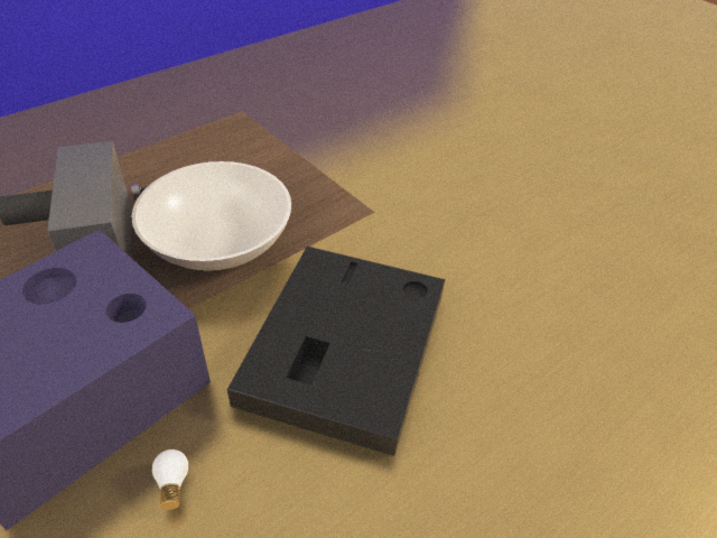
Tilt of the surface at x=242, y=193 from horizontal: 48°
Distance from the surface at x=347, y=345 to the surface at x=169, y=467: 0.150 m
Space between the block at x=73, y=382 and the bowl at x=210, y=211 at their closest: 0.032 m
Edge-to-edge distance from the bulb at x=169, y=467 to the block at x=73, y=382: 0.031 m
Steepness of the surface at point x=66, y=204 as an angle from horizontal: 0°
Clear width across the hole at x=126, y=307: 0.026 m
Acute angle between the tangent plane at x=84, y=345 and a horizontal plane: 0°
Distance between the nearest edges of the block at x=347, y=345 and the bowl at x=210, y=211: 0.025 m
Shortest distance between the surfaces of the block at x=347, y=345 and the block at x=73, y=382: 0.023 m
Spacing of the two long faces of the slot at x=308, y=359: 0.020 m
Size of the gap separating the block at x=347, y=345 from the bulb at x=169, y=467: 0.050 m
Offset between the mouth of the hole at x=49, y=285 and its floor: 0.009 m
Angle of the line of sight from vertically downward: 45°
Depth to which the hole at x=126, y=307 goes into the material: 0.017 m
